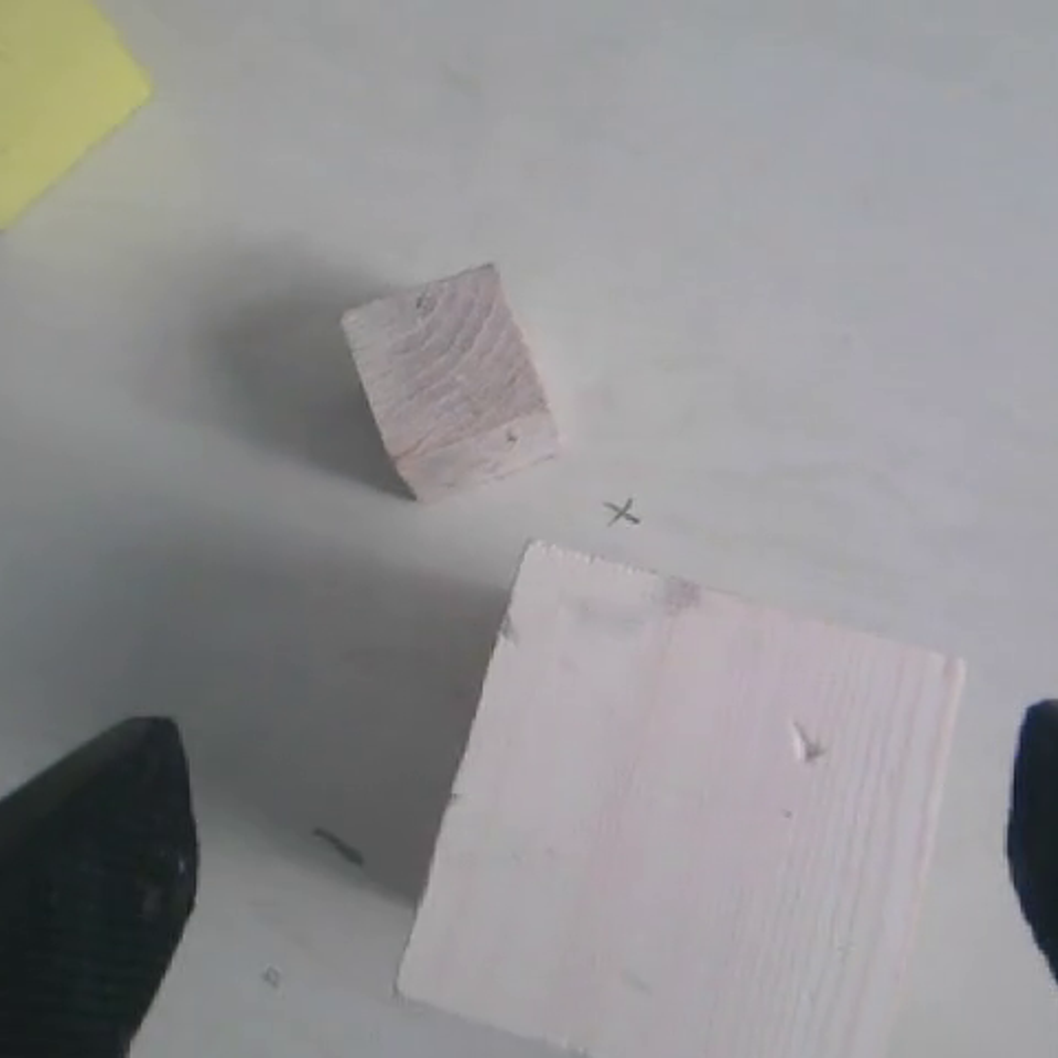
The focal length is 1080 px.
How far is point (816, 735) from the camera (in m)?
0.187
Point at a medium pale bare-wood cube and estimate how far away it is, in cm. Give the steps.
Pixel: (682, 858)
Edges: (461, 768), (919, 898)
Size in the image = sqrt((919 - 461)**2 + (898 - 768)**2) = 476 px
Actual size ~ 7.9 cm
Distance from the camera = focal length * actual size / size in the image = 1080 * 7.9 / 476 = 17.9 cm
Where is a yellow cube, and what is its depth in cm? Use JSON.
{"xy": [1, 87], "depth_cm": 27.1}
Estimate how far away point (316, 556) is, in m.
0.279
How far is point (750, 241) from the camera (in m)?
0.301
